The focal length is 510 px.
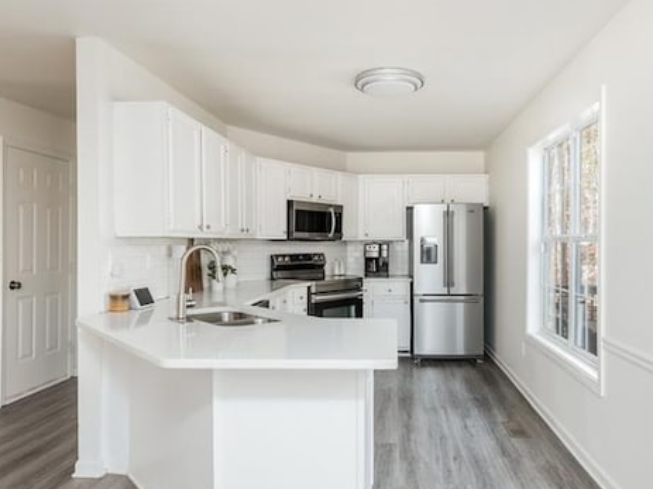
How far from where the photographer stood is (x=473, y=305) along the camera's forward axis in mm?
5334

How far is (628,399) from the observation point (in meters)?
2.23

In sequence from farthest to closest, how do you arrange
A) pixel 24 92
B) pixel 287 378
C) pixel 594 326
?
pixel 24 92 → pixel 594 326 → pixel 287 378

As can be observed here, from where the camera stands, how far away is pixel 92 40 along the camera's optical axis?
294 cm

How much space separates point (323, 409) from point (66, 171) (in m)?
4.10

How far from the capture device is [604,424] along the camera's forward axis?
2.49 metres

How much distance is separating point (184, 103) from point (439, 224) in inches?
112

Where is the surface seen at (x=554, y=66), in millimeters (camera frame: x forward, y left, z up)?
(3085, -1445, 1124)

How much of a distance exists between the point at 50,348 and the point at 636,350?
464 centimetres

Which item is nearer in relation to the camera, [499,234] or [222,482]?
[222,482]

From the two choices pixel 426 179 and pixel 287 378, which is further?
pixel 426 179

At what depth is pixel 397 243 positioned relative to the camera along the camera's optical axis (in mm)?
6172

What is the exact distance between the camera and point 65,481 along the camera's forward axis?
2.86 metres

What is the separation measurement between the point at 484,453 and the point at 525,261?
1.72m

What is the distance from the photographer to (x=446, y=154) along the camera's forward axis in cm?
612

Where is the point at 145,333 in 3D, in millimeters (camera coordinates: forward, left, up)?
(2347, 794, -394)

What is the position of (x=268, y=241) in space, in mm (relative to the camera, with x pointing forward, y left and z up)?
(5488, 601, 31)

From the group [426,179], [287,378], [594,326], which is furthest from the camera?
[426,179]

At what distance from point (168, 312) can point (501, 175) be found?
357cm

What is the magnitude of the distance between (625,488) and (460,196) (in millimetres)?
3968

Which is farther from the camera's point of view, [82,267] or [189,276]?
[189,276]

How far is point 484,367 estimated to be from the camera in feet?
16.7

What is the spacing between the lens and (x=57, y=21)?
2.74m
